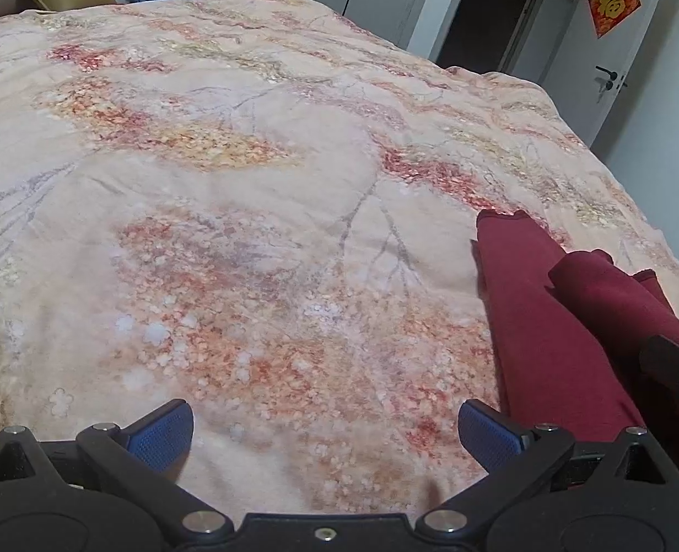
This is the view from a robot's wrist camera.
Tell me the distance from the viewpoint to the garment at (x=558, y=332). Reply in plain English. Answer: It's 220 mm away.
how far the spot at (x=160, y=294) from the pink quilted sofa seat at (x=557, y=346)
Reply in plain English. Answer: The camera can't see the pink quilted sofa seat from here.
